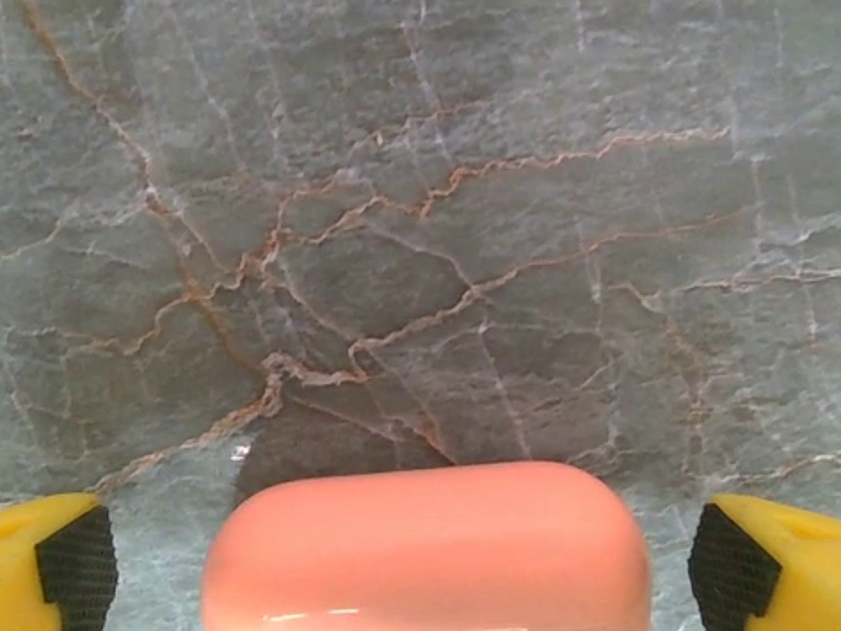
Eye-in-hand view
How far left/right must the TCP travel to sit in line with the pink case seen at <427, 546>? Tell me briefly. 3 mm to the right, approximately.
